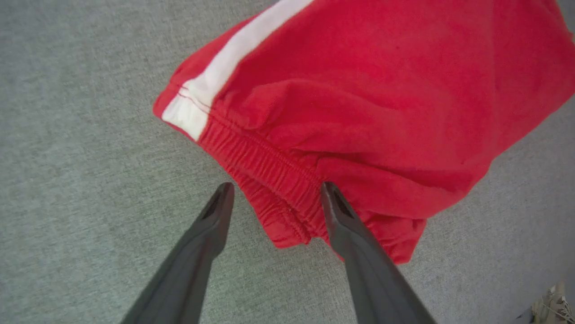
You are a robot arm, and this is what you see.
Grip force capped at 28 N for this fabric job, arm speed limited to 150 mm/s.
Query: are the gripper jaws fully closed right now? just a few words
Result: No, they're apart
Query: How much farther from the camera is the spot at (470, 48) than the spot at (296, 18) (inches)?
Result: 1.5
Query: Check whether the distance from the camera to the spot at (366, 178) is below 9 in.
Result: Yes.
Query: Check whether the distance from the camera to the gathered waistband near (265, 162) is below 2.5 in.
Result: No.
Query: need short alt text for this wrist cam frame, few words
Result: Gripper over crumpled clothing
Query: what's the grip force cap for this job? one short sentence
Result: Grip force is capped at 28 N.
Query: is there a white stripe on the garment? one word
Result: Yes
